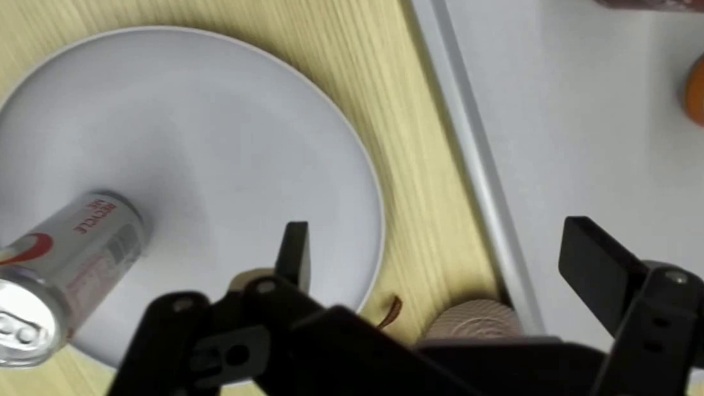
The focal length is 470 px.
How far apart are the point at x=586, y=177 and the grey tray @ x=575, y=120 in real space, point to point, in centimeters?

4.3

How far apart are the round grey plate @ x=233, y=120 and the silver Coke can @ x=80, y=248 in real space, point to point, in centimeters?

11.5

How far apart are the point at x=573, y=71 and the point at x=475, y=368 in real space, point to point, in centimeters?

26.6

